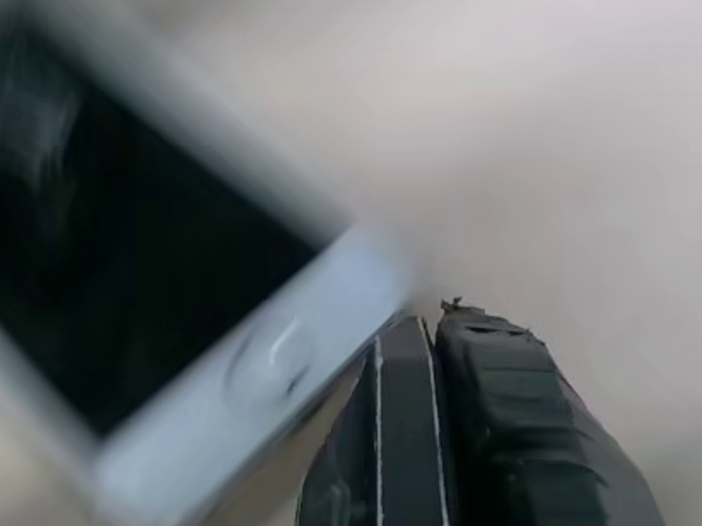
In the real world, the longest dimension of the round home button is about 0.6 in.
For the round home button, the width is 0.4 in.
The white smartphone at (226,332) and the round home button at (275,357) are 0.3 in apart.
